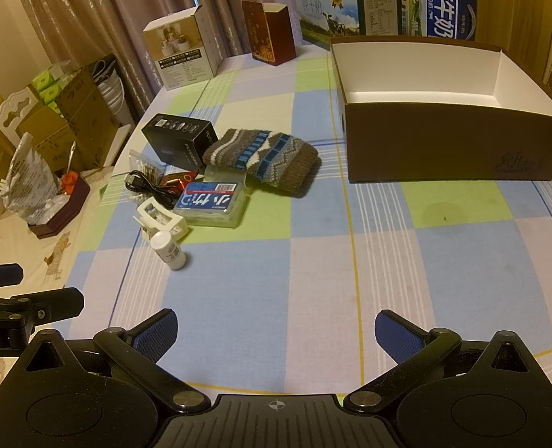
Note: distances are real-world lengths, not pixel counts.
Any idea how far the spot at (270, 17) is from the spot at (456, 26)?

Roughly 42.3 cm

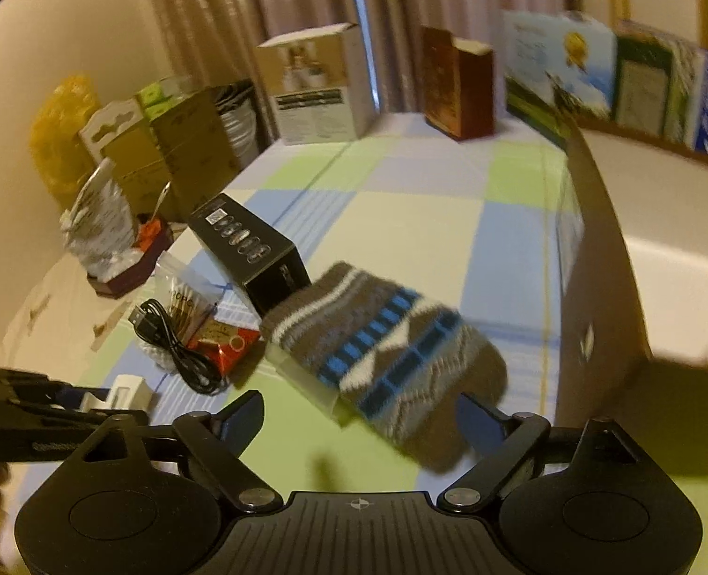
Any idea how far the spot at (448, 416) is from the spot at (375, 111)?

Roughly 55.6 cm

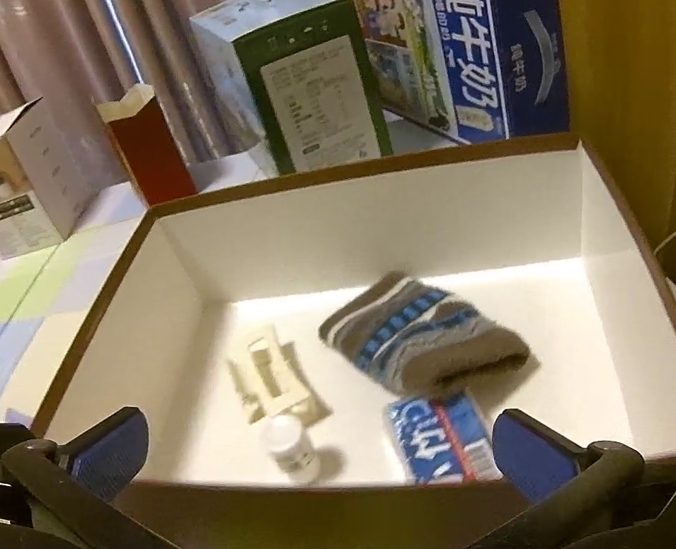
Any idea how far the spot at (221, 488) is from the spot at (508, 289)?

Roughly 28.2 cm

